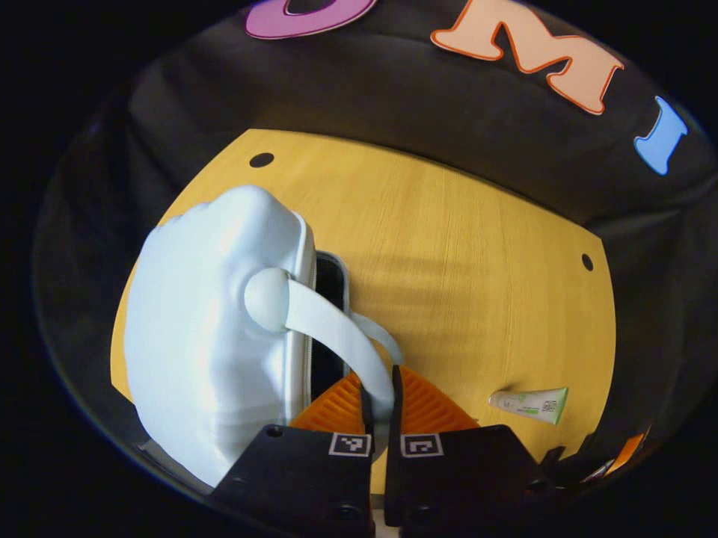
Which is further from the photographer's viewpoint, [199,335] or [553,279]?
[553,279]

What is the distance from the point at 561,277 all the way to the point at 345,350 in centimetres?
41.4

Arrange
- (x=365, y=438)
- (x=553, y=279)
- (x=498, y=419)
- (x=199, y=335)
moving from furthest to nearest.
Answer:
(x=553, y=279), (x=498, y=419), (x=199, y=335), (x=365, y=438)

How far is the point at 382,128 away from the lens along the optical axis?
351 millimetres

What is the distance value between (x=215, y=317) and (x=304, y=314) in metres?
0.045

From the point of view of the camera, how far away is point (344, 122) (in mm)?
356

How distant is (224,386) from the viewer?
0.091m

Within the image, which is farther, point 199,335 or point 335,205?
point 335,205

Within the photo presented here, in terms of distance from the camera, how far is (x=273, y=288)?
10.7cm

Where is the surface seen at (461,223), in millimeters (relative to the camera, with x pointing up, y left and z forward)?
(78, -152, 330)

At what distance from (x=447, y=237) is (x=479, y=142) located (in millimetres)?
209

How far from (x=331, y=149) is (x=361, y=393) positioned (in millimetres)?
420

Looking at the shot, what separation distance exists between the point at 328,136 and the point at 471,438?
1.653 ft

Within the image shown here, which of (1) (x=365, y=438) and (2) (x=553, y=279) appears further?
(2) (x=553, y=279)

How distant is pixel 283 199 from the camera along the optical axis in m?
0.322

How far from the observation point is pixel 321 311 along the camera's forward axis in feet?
0.359

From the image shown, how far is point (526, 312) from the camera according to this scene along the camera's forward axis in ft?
0.886

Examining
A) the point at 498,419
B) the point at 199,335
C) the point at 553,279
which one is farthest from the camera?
the point at 553,279

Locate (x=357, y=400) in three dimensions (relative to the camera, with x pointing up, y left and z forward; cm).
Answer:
(-7.0, 0.3, 9.6)

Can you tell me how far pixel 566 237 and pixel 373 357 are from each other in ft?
1.668

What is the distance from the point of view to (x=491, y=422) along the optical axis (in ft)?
0.672

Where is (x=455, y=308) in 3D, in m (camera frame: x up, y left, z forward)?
(-0.054, -0.115, 0.268)

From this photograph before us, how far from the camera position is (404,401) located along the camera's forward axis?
9.3 centimetres
